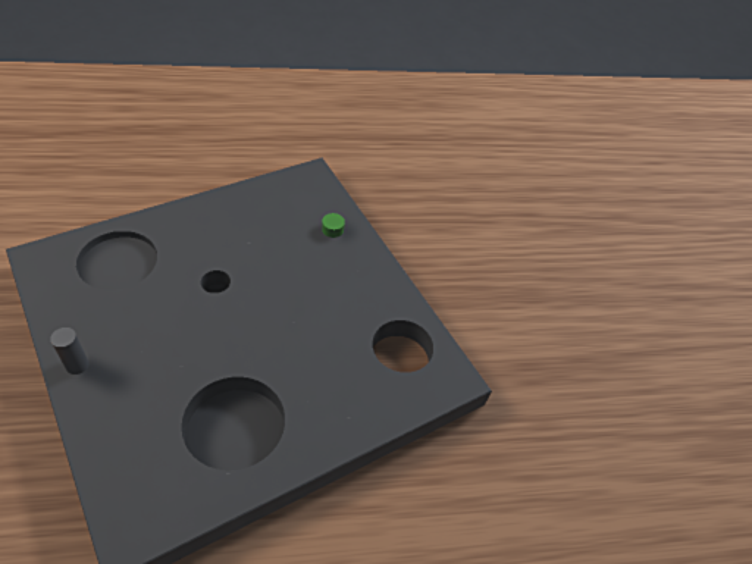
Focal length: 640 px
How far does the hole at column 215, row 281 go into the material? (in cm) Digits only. 1.1
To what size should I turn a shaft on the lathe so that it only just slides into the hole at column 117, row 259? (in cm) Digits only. 3.9
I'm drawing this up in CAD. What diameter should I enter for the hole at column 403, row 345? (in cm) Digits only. 3.0
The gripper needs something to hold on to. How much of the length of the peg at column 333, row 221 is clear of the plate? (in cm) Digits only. 0.7
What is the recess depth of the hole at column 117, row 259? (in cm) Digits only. 0.5
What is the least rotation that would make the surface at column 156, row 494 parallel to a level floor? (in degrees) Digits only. 0
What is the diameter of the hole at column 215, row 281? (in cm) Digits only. 1.5
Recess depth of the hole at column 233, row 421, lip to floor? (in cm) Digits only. 1.2
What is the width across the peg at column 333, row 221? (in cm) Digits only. 1.2
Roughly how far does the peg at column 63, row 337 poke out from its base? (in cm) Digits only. 2.3
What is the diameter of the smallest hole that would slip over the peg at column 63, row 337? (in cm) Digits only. 1.0
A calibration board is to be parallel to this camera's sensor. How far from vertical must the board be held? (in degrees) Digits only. 52
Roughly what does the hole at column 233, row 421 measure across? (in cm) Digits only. 4.4
